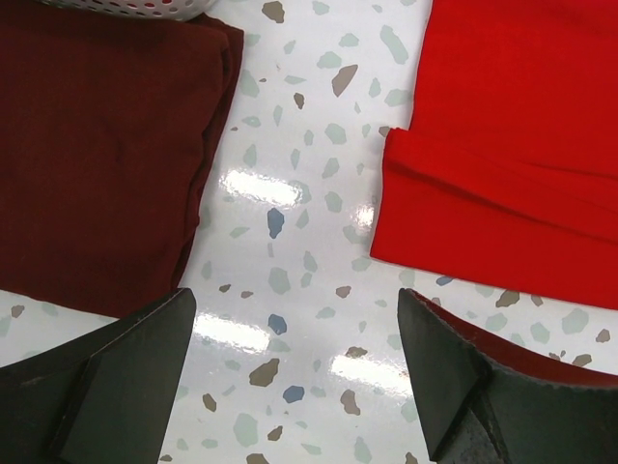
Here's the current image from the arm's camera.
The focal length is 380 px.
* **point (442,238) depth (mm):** 267
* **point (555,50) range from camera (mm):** 270
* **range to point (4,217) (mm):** 251
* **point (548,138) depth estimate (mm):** 267
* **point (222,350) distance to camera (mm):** 272
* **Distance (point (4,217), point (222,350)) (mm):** 173
